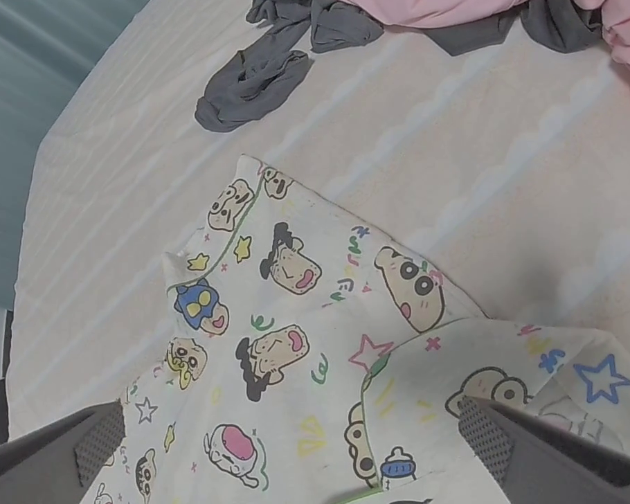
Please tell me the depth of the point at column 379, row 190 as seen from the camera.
244 mm
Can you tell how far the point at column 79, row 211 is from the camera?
540 mm
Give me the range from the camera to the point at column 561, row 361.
134 mm
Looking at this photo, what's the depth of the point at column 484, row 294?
187 mm
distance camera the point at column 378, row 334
202 mm
